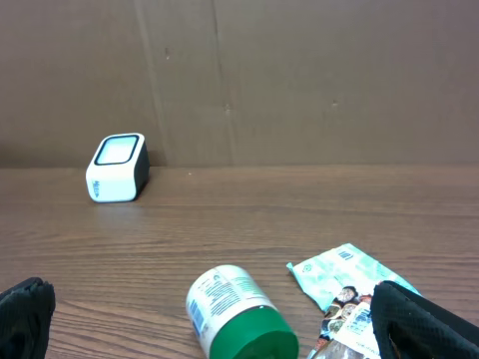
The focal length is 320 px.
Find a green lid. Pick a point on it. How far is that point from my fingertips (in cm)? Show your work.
Where the fingertips would meet: pixel (218, 296), depth ≈ 9.5 cm
Green lid: pixel (255, 337), depth ≈ 21.8 cm
Forward = object depth - fingertip depth = 21.8 - 9.5 = 12.3 cm
Right of the fingertips ≈ 2.5 cm
Down from the fingertips ≈ 7.3 cm
Distance = √(forward² + right² + down²) = √(12.3² + 2.5² + 7.3²) = 14.5 cm
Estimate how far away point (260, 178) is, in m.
0.59
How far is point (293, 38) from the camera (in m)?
0.53
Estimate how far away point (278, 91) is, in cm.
57.1
